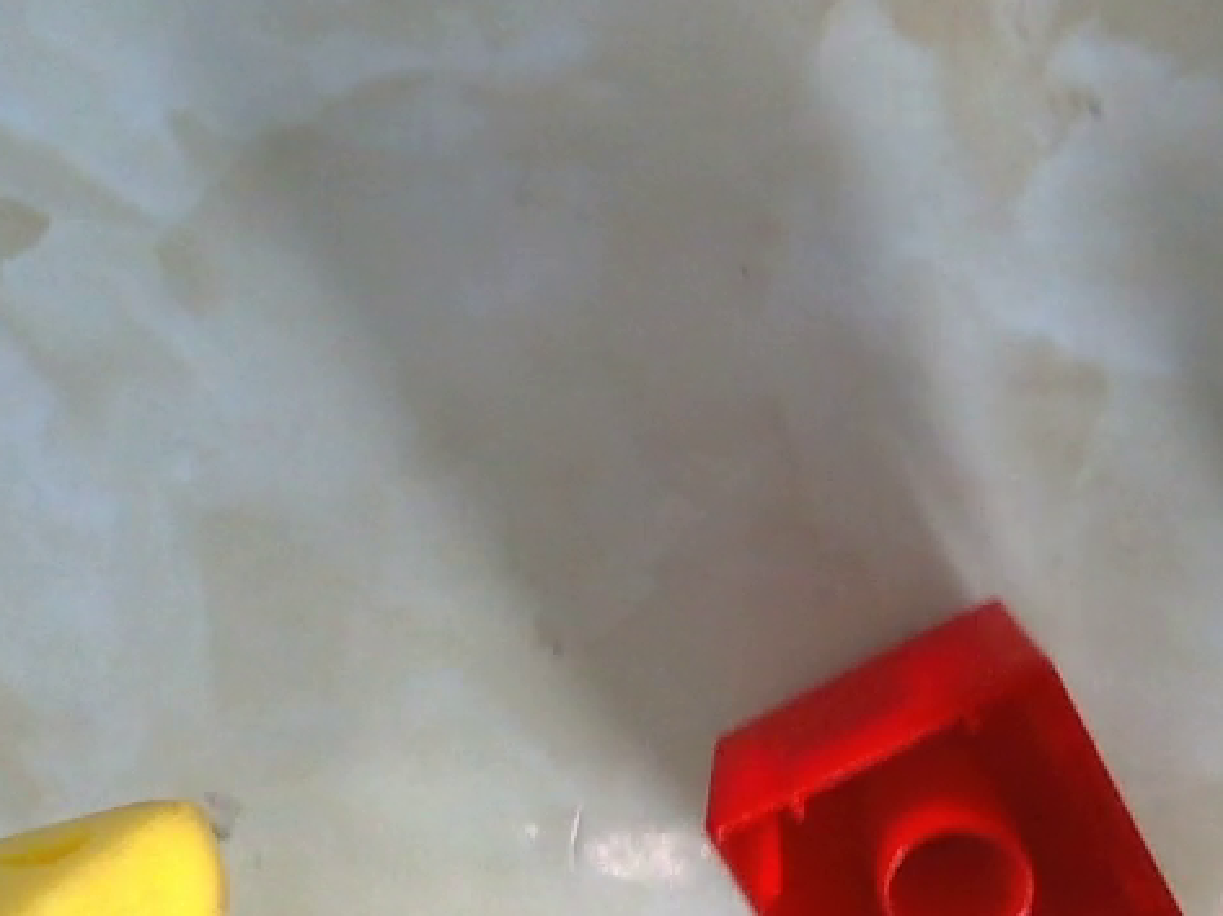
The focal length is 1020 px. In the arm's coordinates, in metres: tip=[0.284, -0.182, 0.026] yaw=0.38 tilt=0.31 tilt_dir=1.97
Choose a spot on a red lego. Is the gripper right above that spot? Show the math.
Red lego: pixel (978, 883)
Spot straight below the gripper: (723, 861)
Gap right in the image ≈ 0.022 m
Gap up in the image ≈ 0.002 m
Image right, in the arm's axes = (cos(yaw), sin(yaw)) = (cos(0.38), sin(0.38)) = (0.929, 0.371)
Image up, in the arm's axes = (-sin(yaw), cos(yaw)) = (-0.371, 0.929)
Move = gap right * image right + gap up * image up = 0.022 * (0.929, 0.371) + 0.002 * (-0.371, 0.929) = (0.020, 0.010) m
Goal = tip + move = (0.284, -0.182) + (0.020, 0.010) = (0.304, -0.172) m
Distance to move = sqrt(0.020^2 + 0.010^2) = 0.022 m
Lined up (within 0.02 m)? 0.022 >= 0.02, so no
